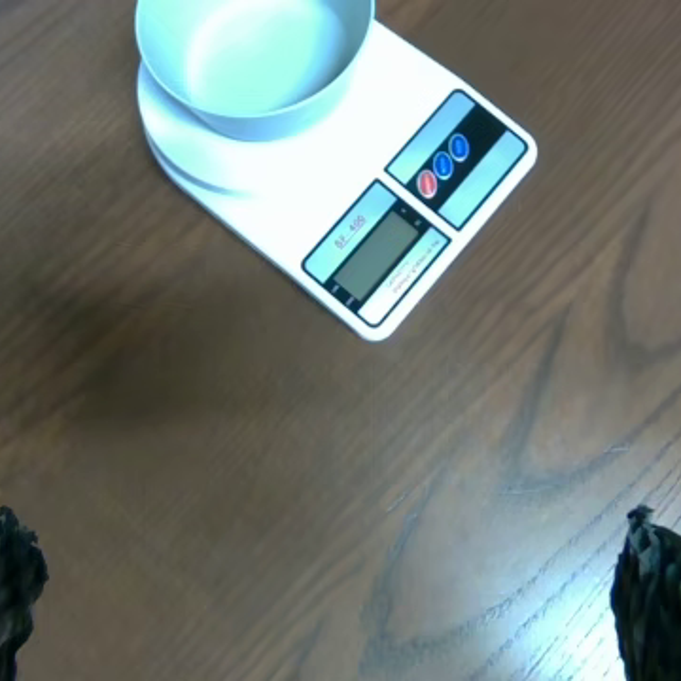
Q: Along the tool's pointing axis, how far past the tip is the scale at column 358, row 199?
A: Approximately 27.3 centimetres.
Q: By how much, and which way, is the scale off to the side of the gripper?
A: My estimate is 1.5 centimetres to the right.
